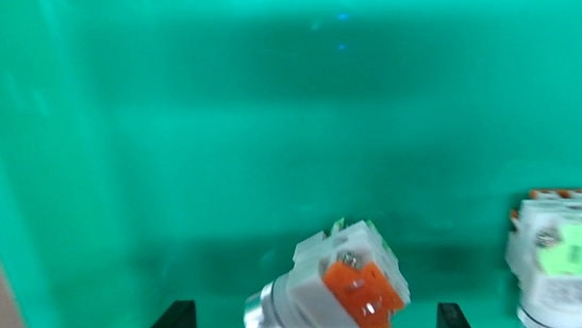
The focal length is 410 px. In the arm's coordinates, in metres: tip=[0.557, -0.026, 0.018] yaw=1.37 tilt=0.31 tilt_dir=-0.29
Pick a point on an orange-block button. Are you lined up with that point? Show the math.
Orange-block button: at (331, 292)
Where the gripper would land: (317, 311)
Error right in the picture ≈ 0.007 m
Error up in the picture ≈ 0.017 m
Picture right, in the arm's axes = (cos(yaw), sin(yaw)) = (cos(1.37), sin(1.37)) = (0.199, 0.980)
Picture up, in the arm's axes = (-sin(yaw), cos(yaw)) = (-0.980, 0.199)
Move = error right · picture right + error up · picture up = 0.007 · (0.199, 0.980) + 0.017 · (-0.980, 0.199) = (-0.015, 0.010) m
Target = tip + move = (0.557, -0.026) + (-0.015, 0.010) = (0.542, -0.016) m
Distance to move = √((-0.015)² + 0.010²) = 0.018 m
Lined up (within 0.02 m)? 0.018 < 0.02, so yes
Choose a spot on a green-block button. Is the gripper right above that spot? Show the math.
Green-block button: at (576, 269)
Where the gripper would land: (317, 311)
Error right in the picture ≈ 0.095 m
Error up in the picture ≈ 0.024 m
Picture right, in the arm's axes = (cos(yaw), sin(yaw)) = (cos(1.37), sin(1.37)) = (0.199, 0.980)
Picture up, in the arm's axes = (-sin(yaw), cos(yaw)) = (-0.980, 0.199)
Move = error right · picture right + error up · picture up = 0.095 · (0.199, 0.980) + 0.024 · (-0.980, 0.199) = (-0.005, 0.098) m
Target = tip + move = (0.557, -0.026) + (-0.005, 0.098) = (0.552, 0.072) m
Distance to move = √((-0.005)² + 0.098²) = 0.098 m
Lined up (within 0.02 m)? 0.098 ≥ 0.02, so no
